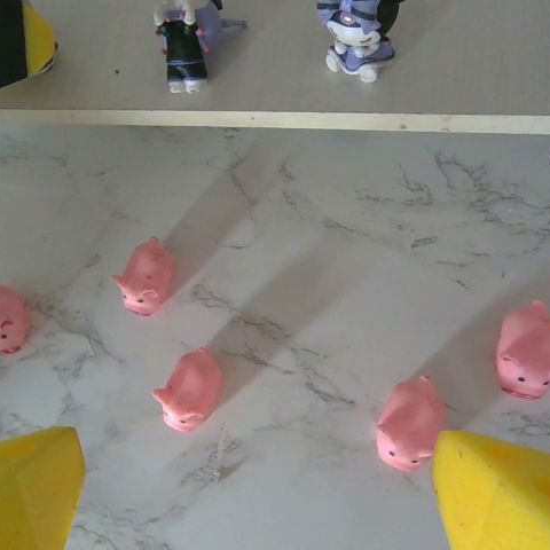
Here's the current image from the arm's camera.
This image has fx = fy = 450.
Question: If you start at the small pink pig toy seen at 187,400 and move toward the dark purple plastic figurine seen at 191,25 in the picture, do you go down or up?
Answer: up

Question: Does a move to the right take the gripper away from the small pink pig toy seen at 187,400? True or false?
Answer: true

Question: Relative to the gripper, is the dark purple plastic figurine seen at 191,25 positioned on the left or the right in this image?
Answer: left

